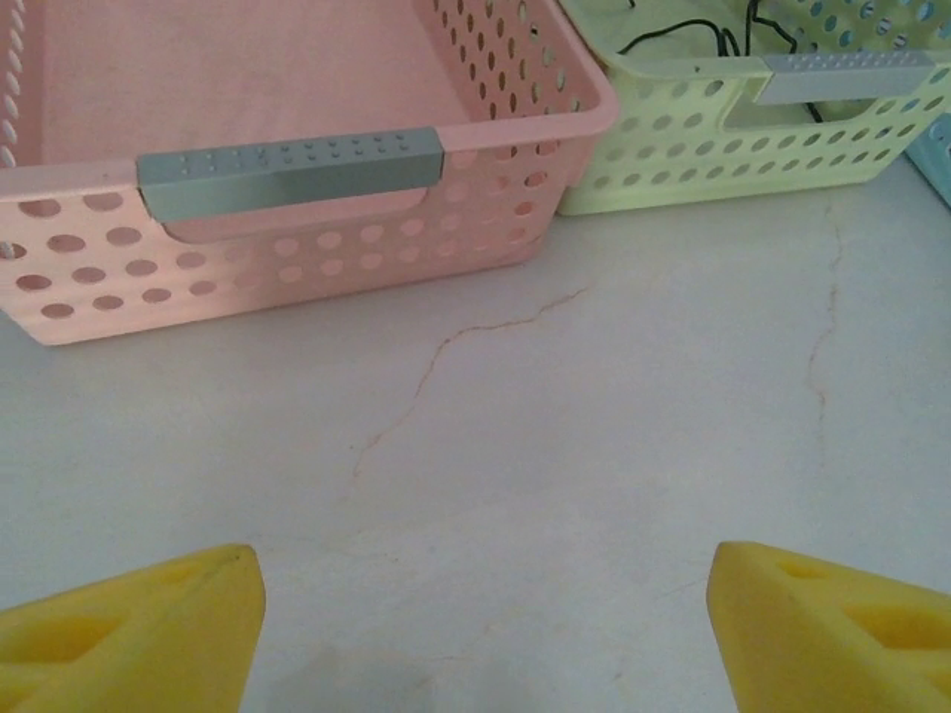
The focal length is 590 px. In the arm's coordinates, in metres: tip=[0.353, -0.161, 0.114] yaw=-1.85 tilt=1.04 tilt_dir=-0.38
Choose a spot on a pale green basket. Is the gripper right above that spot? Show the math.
Pale green basket: at (715, 127)
Spot straight below the gripper: (434, 648)
Offset right in the picture ≈ 0.101 m
Offset up in the picture ≈ 0.182 m
Picture right, in the arm's axes = (cos(yaw), sin(yaw)) = (cos(-1.85), sin(-1.85)) = (-0.276, -0.961)
Picture up, in the arm's axes = (-sin(yaw), cos(yaw)) = (0.961, -0.276)
Move = offset right × picture right + offset up × picture up = 0.101 × (-0.276, -0.961) + 0.182 × (0.961, -0.276) = (0.147, -0.147) m
Goal = tip + move = (0.353, -0.161) + (0.147, -0.147) = (0.500, -0.308) m
Distance to move = √(0.147² + (-0.147)²) = 0.208 m
Lined up (within 0.02 m)? 0.208 ≥ 0.02, so no
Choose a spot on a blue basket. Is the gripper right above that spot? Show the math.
Blue basket: at (929, 152)
Spot straight below the gripper: (434, 648)
Offset right in the picture ≈ 0.263 m
Offset up in the picture ≈ 0.246 m
Picture right, in the arm's axes = (cos(yaw), sin(yaw)) = (cos(-1.85), sin(-1.85)) = (-0.276, -0.961)
Picture up, in the arm's axes = (-sin(yaw), cos(yaw)) = (0.961, -0.276)
Move = offset right × picture right + offset up × picture up = 0.263 × (-0.276, -0.961) + 0.246 × (0.961, -0.276) = (0.164, -0.321) m
Goal = tip + move = (0.353, -0.161) + (0.164, -0.321) = (0.517, -0.482) m
Distance to move = √(0.164² + (-0.321)²) = 0.360 m
Lined up (within 0.02 m)? 0.360 ≥ 0.02, so no
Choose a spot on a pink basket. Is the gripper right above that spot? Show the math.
Pink basket: at (110, 251)
Spot straight below the gripper: (434, 648)
Offset right in the picture ≈ -0.102 m
Offset up in the picture ≈ 0.096 m
Picture right, in the arm's axes = (cos(yaw), sin(yaw)) = (cos(-1.85), sin(-1.85)) = (-0.276, -0.961)
Picture up, in the arm's axes = (-sin(yaw), cos(yaw)) = (0.961, -0.276)
Move = offset right × picture right + offset up × picture up = -0.102 × (-0.276, -0.961) + 0.096 × (0.961, -0.276) = (0.120, 0.072) m
Goal = tip + move = (0.353, -0.161) + (0.120, 0.072) = (0.473, -0.089) m
Distance to move = √(0.120² + 0.072²) = 0.140 m
Lined up (within 0.02 m)? 0.140 ≥ 0.02, so no
